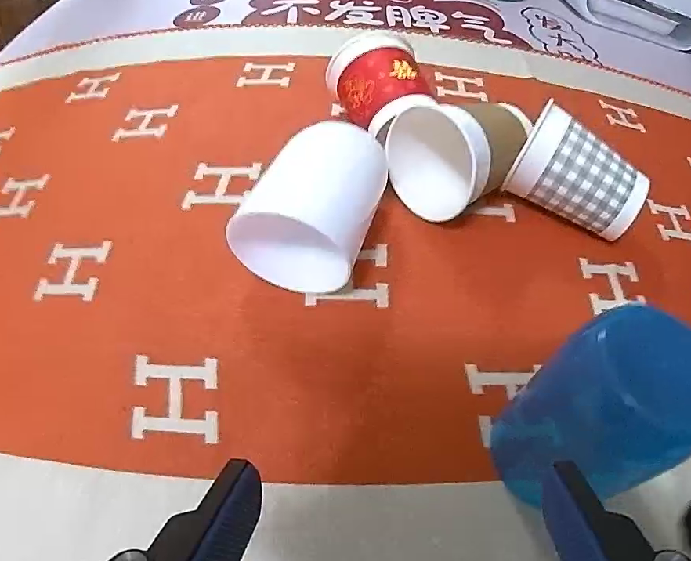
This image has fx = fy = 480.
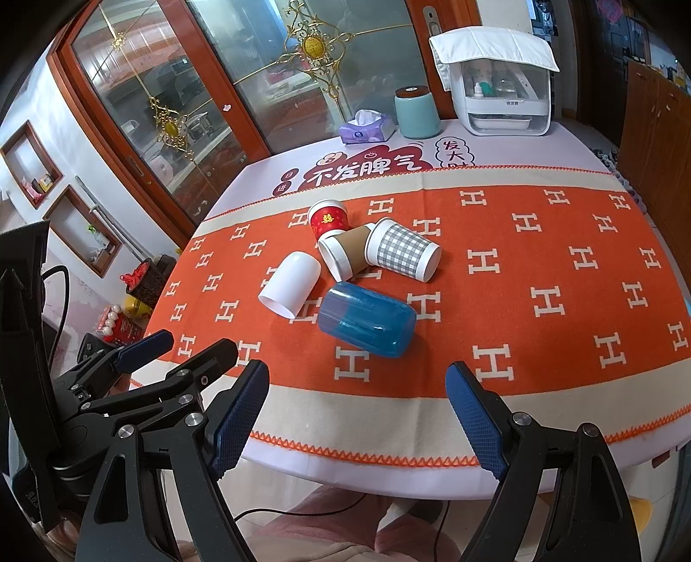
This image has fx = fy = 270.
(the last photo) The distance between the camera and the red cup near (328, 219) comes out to 428 millimeters.
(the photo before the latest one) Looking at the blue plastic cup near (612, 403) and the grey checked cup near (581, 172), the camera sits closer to the blue plastic cup.
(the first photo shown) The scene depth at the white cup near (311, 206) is 239 millimeters.
